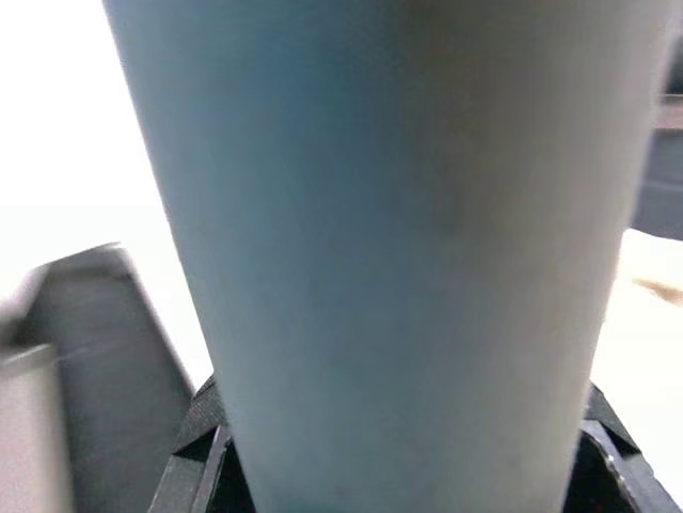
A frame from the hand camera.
Question: Which object has the greater depth, the surface at column 606, row 491 or the surface at column 536, row 88?
Answer: The surface at column 606, row 491.

Question: how far is the surface at column 534, row 212 from the surface at column 606, row 491 in real life
Answer in cm.
Answer: 4.6 cm.

Question: I need to know which of the surface at column 133, row 332 and the surface at column 534, row 212 is farther from the camera.
Answer: The surface at column 133, row 332.

Question: Give the depth of the surface at column 439, row 139 relative to the camera. Answer in cm.
Answer: 4.3 cm.

Question: closest to cam between the surface at column 170, row 409 and the surface at column 578, row 197?
Answer: The surface at column 578, row 197.

Question: The surface at column 536, row 88 from the surface at column 578, row 197, distance, in cm?
Answer: 1.3 cm.

